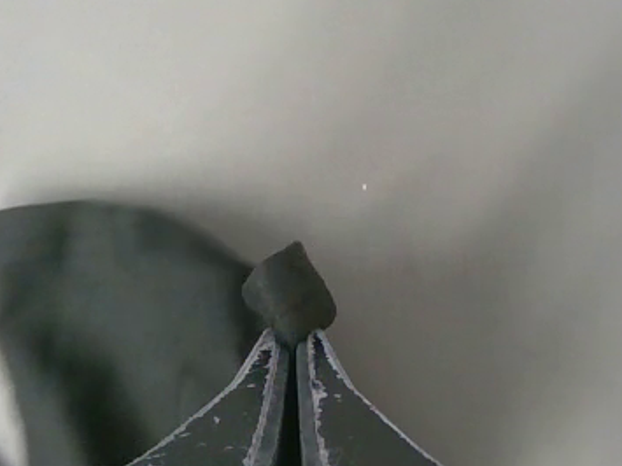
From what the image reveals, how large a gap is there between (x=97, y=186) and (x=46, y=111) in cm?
2.9

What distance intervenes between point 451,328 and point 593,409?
43 mm

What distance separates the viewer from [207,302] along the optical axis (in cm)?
19.8

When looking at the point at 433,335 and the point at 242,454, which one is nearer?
the point at 242,454

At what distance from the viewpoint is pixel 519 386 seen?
18.7 cm

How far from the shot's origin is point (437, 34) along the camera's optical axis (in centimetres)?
18.9

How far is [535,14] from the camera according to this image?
183 mm

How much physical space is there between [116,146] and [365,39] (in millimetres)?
82

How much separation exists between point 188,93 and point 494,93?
0.290ft

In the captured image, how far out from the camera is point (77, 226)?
0.211m

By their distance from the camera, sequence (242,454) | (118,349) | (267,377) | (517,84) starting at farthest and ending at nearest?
(118,349) > (517,84) > (267,377) > (242,454)

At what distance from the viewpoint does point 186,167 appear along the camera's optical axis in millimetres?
206

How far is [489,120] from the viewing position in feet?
0.612

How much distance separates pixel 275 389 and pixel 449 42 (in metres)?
0.120

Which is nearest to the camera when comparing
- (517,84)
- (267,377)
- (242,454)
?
(242,454)

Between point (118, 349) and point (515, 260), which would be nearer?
point (515, 260)

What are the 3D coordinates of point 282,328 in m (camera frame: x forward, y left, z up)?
(0.135, 0.005, -0.019)

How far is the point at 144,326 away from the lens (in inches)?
8.04

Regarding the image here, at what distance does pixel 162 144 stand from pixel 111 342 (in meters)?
0.062

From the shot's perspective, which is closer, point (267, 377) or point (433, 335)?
point (267, 377)

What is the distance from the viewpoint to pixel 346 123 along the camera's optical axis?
0.195 meters

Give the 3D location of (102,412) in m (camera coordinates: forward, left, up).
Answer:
(0.206, 0.063, -0.054)

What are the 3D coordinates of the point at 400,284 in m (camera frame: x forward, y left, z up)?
(0.193, -0.025, -0.015)
